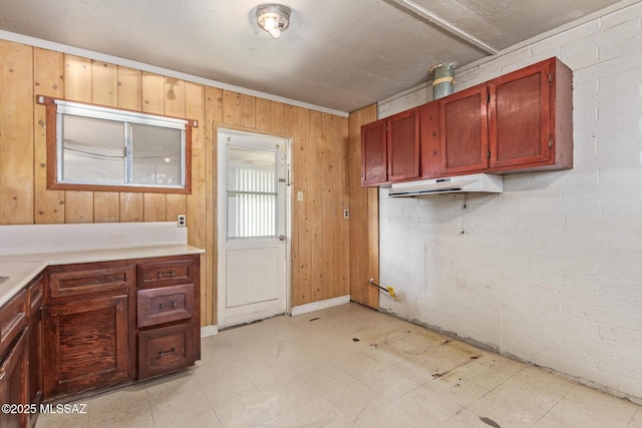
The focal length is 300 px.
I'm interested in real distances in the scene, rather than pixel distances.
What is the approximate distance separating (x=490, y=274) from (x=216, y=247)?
2.69 m

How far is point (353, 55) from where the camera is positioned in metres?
2.70

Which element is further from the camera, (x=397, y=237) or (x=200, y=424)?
(x=397, y=237)

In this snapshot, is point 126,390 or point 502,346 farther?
point 502,346

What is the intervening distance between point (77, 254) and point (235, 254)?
4.71ft

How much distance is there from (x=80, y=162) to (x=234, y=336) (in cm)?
210

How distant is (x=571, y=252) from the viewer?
225 cm

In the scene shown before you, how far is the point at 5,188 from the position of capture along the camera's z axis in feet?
7.57

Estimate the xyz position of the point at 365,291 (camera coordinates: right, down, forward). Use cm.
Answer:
(59, 103, 405)

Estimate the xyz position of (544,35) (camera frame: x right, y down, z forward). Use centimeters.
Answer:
(173, -138, 236)

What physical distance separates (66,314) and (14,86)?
1816 millimetres

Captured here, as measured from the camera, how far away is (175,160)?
9.81 ft

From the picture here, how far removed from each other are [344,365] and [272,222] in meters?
1.83

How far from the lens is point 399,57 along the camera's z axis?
271 centimetres

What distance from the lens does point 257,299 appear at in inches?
139

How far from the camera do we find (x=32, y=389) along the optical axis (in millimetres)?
1758

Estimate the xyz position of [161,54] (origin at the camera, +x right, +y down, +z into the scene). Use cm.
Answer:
(-139, -139, 265)

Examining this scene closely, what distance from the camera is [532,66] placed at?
2135 millimetres

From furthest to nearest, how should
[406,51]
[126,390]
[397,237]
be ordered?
[397,237] → [406,51] → [126,390]

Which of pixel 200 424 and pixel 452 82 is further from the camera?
pixel 452 82

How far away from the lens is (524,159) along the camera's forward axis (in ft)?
7.12

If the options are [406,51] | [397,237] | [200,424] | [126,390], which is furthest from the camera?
[397,237]

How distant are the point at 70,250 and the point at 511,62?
3.95m
